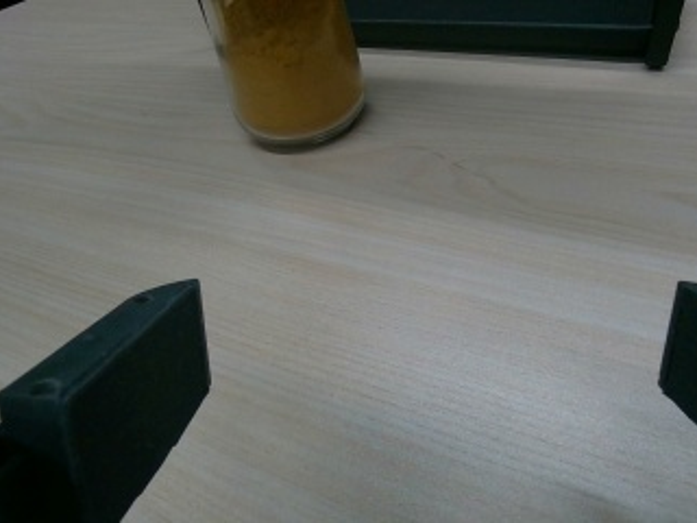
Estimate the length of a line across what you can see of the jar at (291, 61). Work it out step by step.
True size: about 7.9 cm
Edge pixels: (228, 80), (354, 44)
Size in pixels = sqrt((354 - 228)^2 + (80 - 44)^2) = 131 px
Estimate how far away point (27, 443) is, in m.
0.057
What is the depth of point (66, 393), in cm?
5.7
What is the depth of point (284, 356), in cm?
20.2
